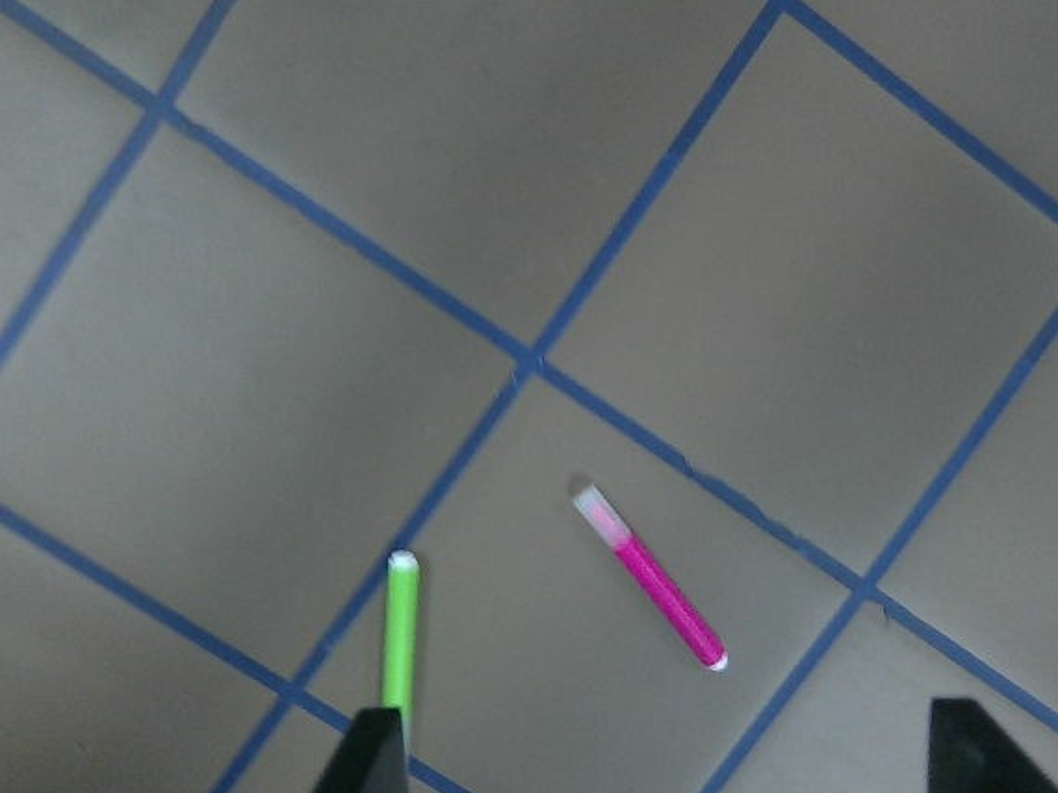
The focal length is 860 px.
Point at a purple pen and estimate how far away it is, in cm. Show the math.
Position in the image: (591, 504)
Opposite edges: (581, 489), (724, 667)
Apparent span = √((724 - 581)² + (667 - 489)²) = 228 px
True span ≈ 13.6 cm
Depth = focal length × true span / apparent span = 860 × 13.6 / 228 = 51.3 cm
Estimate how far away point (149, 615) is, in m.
0.490
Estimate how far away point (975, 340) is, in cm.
49.3
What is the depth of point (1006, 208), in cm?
48.3
